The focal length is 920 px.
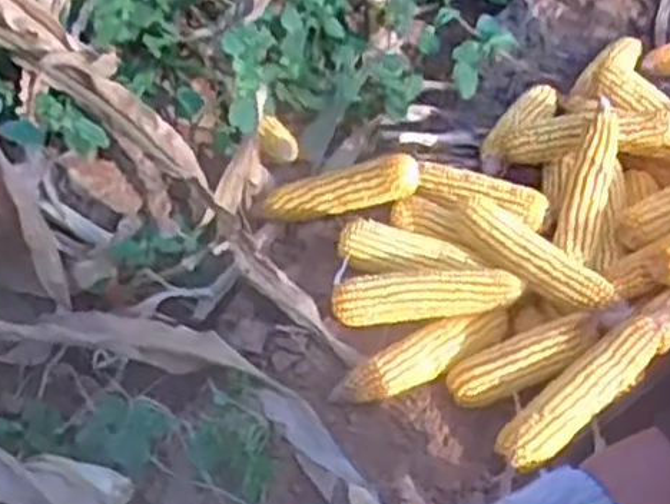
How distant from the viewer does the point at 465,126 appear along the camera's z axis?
126.0 centimetres

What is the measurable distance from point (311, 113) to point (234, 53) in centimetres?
25.8

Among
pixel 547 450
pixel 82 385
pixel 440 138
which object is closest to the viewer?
pixel 547 450

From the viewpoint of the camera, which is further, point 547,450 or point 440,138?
point 440,138

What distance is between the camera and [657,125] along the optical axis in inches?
43.11

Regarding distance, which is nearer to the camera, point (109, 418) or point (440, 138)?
point (109, 418)

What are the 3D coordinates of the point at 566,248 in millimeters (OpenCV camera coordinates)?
(256, -5, 1003)

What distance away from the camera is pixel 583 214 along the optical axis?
1.06 meters

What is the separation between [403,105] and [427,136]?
0.212 ft

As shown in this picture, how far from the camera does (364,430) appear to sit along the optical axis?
3.061ft

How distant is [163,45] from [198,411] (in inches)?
21.25

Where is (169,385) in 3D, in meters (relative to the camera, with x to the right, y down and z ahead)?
(-0.168, 0.138, 0.959)

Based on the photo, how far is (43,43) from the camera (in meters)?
1.15

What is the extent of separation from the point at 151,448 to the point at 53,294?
0.24 m

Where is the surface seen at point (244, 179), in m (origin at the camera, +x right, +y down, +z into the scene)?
(-0.110, -0.088, 1.177)

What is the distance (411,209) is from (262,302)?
0.22m

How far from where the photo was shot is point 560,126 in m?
1.14

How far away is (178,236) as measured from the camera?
3.545 ft

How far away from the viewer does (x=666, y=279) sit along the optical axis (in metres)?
0.95

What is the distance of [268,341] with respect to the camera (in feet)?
3.23

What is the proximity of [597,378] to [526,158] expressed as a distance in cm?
36.9

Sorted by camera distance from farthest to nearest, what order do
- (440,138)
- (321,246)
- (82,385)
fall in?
(440,138)
(321,246)
(82,385)

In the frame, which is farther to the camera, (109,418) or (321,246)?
(321,246)
